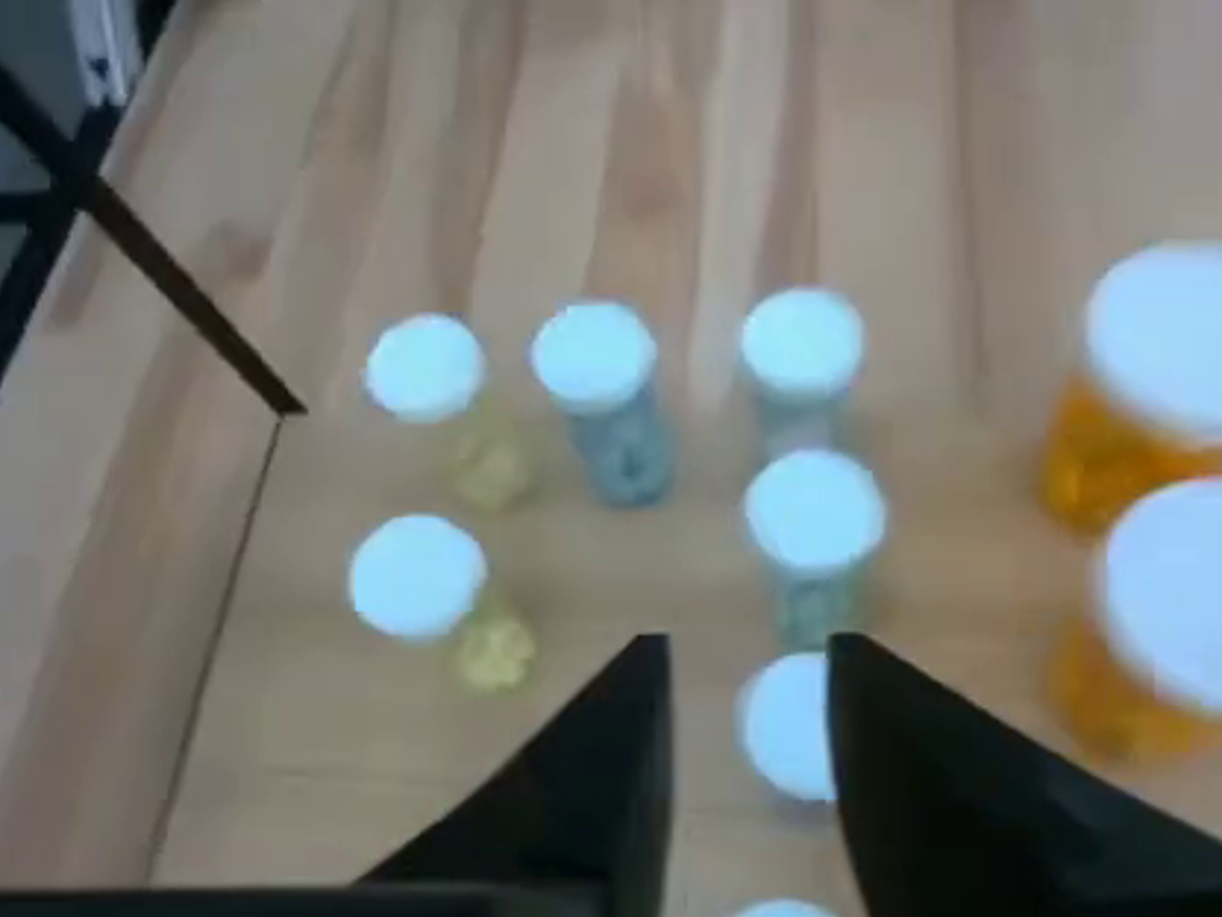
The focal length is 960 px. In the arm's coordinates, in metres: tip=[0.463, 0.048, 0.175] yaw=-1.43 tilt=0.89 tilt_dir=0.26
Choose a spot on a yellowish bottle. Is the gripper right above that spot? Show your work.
Yellowish bottle: at (427, 598)
Spot straight below the gripper: (802, 882)
Gap right in the image ≈ -0.071 m
Gap up in the image ≈ 0.046 m
Image right, in the arm's axes = (cos(yaw), sin(yaw)) = (cos(-1.43), sin(-1.43)) = (0.140, -0.990)
Image up, in the arm's axes = (-sin(yaw), cos(yaw)) = (0.990, 0.140)
Move = gap right × image right + gap up × image up = -0.071 × (0.140, -0.990) + 0.046 × (0.990, 0.140) = (0.036, 0.077) m
New position = tip + move = (0.463, 0.048) + (0.036, 0.077) = (0.499, 0.125) m
Length of the move = √(0.036² + 0.077²) = 0.085 m
Lined up (within 0.02 m)? 0.085 ≥ 0.02, so no
